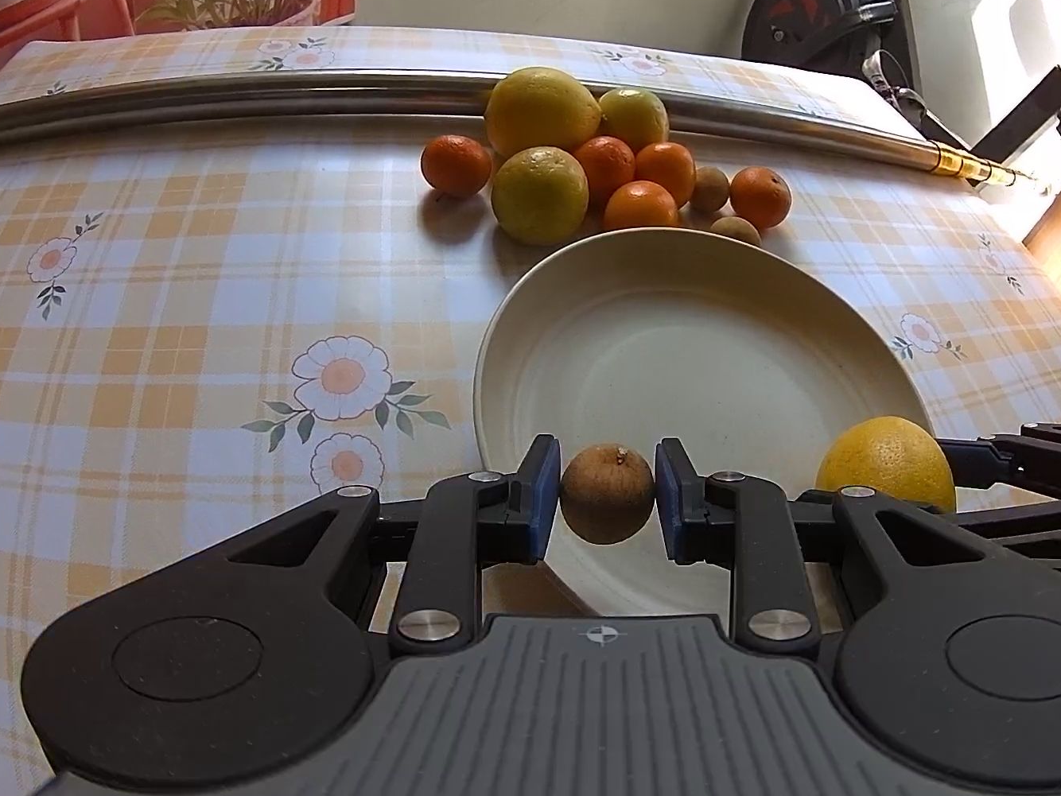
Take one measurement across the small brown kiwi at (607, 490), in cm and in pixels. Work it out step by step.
Real span ≈ 2.3 cm
Edges: (607, 444), (607, 545)
Apparent span = 545 - 444 = 101 px
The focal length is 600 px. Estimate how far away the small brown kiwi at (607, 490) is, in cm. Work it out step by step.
Distance from the camera = focal length · real span / apparent span = 600 · 2.3 / 101 = 13.7 cm
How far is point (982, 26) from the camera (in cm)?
101.0
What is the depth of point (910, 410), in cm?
24.0
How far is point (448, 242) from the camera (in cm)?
27.0
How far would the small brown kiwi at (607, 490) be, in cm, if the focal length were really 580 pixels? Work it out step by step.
Distance from the camera = focal length · real span / apparent span = 580 · 2.3 / 101 = 13.2 cm
